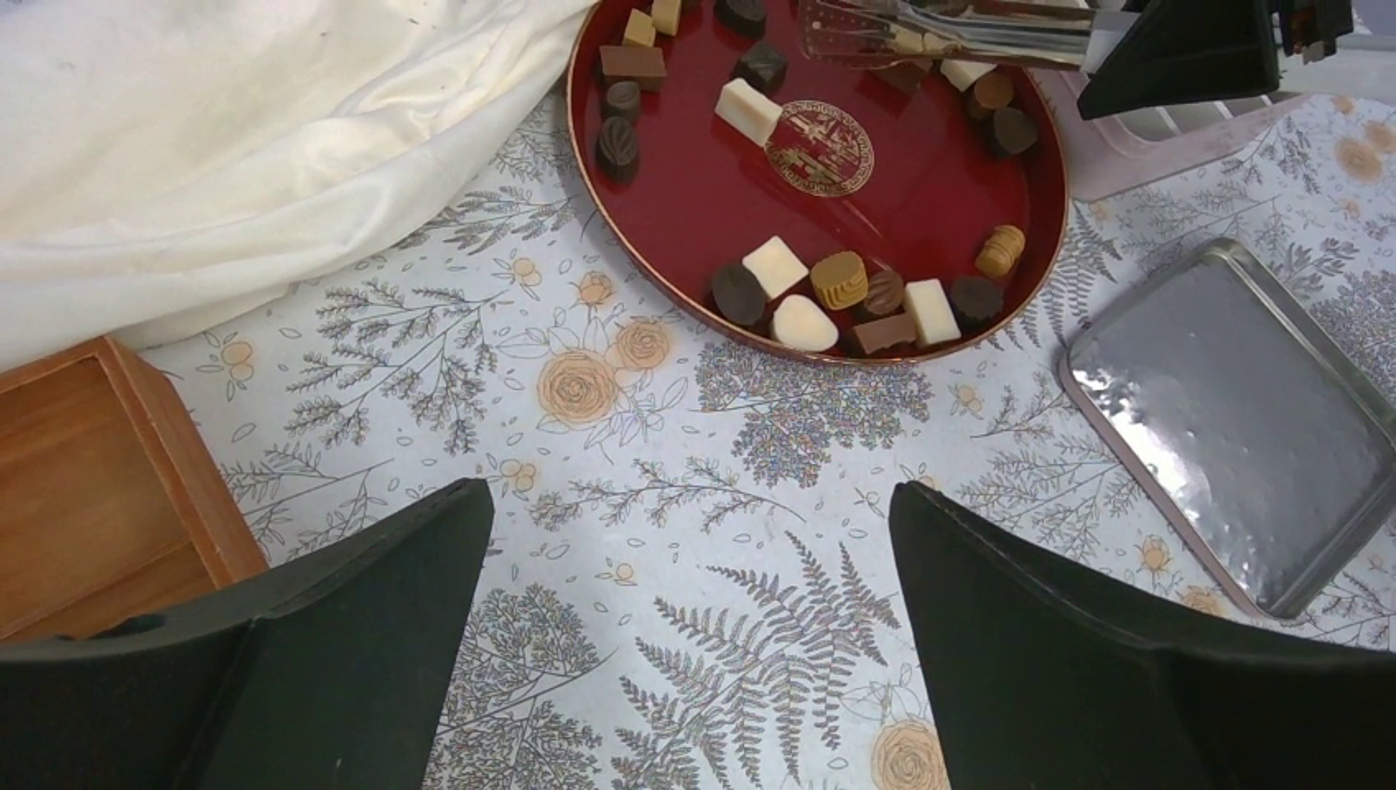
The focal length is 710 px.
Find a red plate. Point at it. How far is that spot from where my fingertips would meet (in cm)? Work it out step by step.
Where the fingertips would meet: pixel (691, 492), depth ≈ 14.9 cm
Red plate: pixel (710, 201), depth ≈ 39.8 cm
Forward = object depth - fingertip depth = 39.8 - 14.9 = 24.9 cm
Right of the fingertips ≈ 0.7 cm
Down from the fingertips ≈ -13.2 cm
Distance = √(forward² + right² + down²) = √(24.9² + 0.7² + (-13.2)²) = 28.2 cm
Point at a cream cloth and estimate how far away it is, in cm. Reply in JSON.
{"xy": [239, 135], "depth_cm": 33.2}
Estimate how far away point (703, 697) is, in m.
0.32
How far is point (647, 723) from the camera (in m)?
0.31
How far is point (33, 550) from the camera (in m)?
0.28
